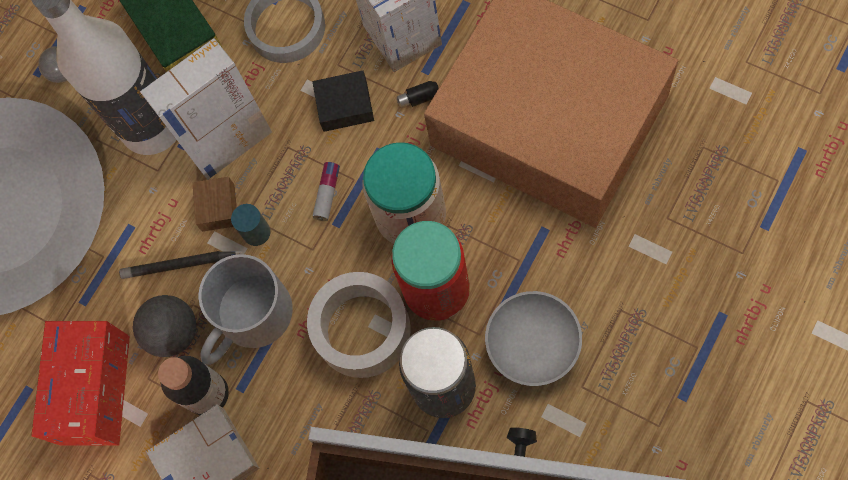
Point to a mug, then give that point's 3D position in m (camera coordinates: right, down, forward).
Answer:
[242, 305], at (-0.200, 0.072, 1.241)

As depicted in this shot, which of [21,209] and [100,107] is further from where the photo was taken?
[21,209]

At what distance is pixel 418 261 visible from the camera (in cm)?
109.7

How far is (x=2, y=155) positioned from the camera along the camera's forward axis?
132.2 centimetres

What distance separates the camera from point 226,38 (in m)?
1.347

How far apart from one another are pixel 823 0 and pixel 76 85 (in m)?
0.834

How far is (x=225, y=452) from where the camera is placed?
116.8cm

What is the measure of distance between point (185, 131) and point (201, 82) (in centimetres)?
7.0

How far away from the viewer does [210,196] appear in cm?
125.9

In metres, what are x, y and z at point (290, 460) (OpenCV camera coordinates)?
(-0.141, 0.233, 1.189)

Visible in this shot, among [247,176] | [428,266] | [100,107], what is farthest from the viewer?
[247,176]

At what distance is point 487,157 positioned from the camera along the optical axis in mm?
1214

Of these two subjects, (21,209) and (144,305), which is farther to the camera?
(21,209)

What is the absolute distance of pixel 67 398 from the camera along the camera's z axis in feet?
3.786

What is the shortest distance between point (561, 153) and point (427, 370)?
0.276 meters

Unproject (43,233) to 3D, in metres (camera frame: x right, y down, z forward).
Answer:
(-0.435, -0.007, 1.287)

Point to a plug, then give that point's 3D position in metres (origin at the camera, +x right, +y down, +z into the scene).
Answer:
(418,94), at (-0.006, -0.165, 1.281)

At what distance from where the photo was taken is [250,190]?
128.6 centimetres

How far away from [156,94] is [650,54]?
51.4 cm
